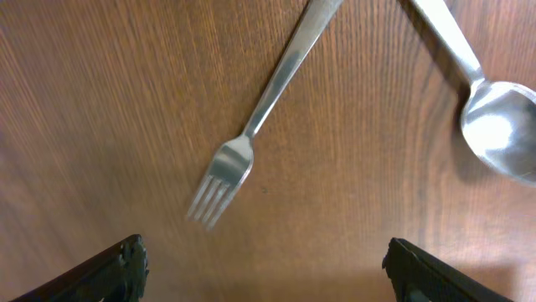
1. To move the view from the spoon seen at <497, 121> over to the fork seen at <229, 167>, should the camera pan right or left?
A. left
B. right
A
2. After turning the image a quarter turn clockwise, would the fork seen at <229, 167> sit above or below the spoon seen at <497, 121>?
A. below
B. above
B
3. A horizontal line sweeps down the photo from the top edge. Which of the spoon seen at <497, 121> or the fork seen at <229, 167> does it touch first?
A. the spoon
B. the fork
A
